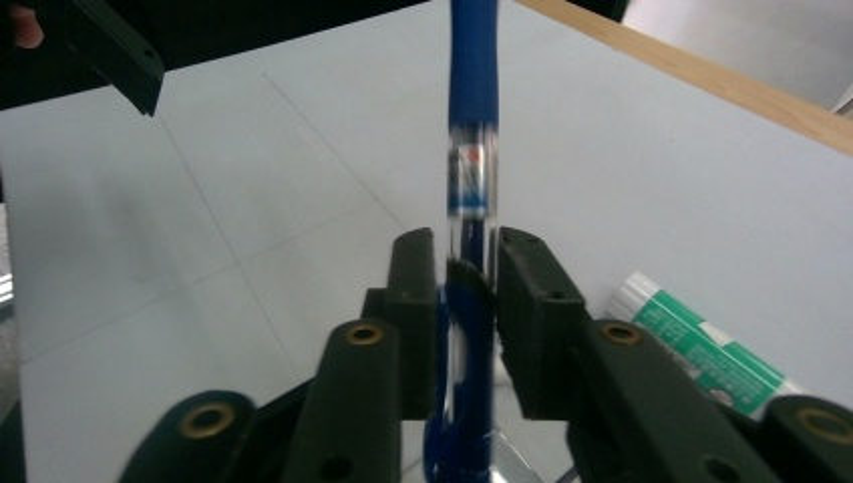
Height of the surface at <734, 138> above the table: 0.0 cm
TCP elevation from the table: 10.2 cm
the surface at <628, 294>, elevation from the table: 2.1 cm
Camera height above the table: 19.2 cm
